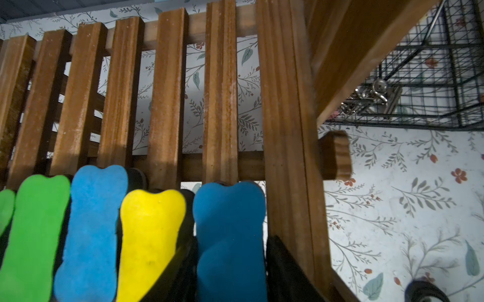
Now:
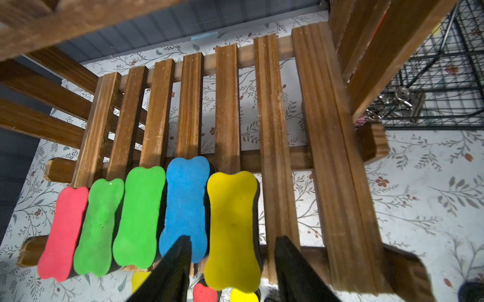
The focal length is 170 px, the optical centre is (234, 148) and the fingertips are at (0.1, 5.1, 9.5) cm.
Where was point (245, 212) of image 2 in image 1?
[166, 247]
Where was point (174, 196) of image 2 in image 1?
[79, 218]
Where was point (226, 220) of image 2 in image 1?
[141, 257]
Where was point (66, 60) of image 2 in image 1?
out of view
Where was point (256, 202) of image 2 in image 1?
[186, 229]
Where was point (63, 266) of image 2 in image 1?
out of view
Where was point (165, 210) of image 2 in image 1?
[66, 238]
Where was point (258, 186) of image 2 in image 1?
[188, 210]
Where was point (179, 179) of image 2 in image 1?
[87, 195]
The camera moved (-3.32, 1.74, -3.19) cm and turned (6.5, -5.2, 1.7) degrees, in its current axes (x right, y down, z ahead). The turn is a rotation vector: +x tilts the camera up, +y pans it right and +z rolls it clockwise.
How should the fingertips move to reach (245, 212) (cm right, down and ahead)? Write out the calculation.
In image 1: (166, 247)
Lens distortion: small
Corrected for the turn = (166, 247) rotated by (-6.5, 5.2, -1.7) degrees = (182, 273)
Disparity in x = 182 − 245 = -63 px
Pixels from centre = 182 − 234 = -52 px
Depth = (focal length × move right − pixels from centre × move ahead) / disparity = (170 × (-3.32) − (-52) × (-3.19)) / (-63) = (-564.4 − 165.88) / (-63) = -730.28 / (-63) = 11.6 cm
Right of the camera ≈ 0.8 cm
Down from the camera ≈ 4.1 cm
Offset = (right, down, depth) − fingertips = (0.8, 4.1, 11.6) − (0.1, 5.1, 9.5) = (0.7, -1.0, 2.1) cm
Between the fingers? no
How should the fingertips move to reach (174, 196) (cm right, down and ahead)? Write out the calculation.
In image 1: (79, 218)
Lens distortion: small
Corrected for the turn = (79, 218) rotated by (-6.5, 5.2, -1.7) degrees = (100, 240)
Disparity in x = 100 − 174 = -74 px
Pixels from centre = 100 − 234 = -134 px
Depth = (focal length × move right − pixels from centre × move ahead) / disparity = (170 × (-3.32) − (-134) × (-3.19)) / (-74) = (-564.4 − 427.46) / (-74) = -991.86 / (-74) = 13.4 cm
Right of the camera ≈ -4.7 cm
Down from the camera ≈ 3.6 cm
Offset = (right, down, depth) − fingertips = (-4.7, 3.6, 13.4) − (0.1, 5.1, 9.5) = (-4.8, -1.5, 3.9) cm
Between the fingers? no
